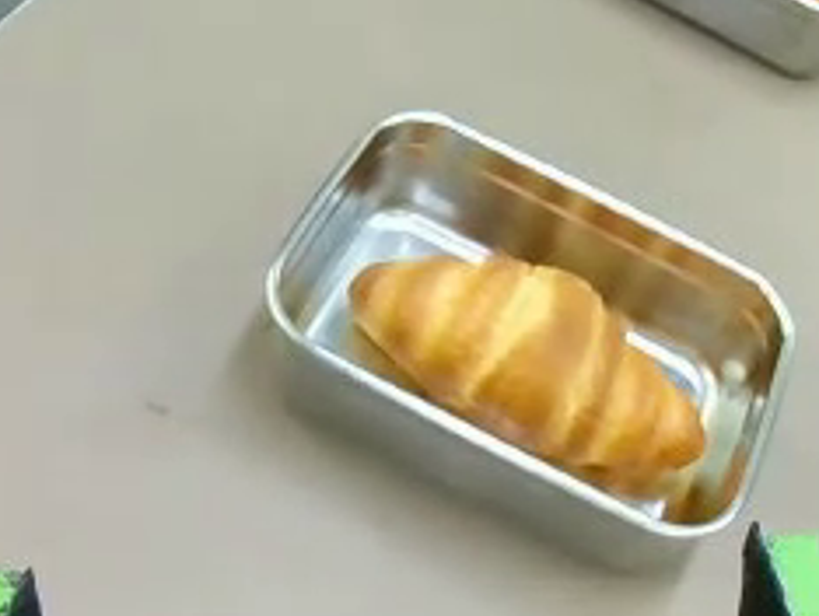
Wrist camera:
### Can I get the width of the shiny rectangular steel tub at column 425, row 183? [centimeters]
13 cm

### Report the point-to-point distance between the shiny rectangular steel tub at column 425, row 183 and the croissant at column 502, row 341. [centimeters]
8 cm

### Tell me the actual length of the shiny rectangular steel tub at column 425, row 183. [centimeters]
19 cm

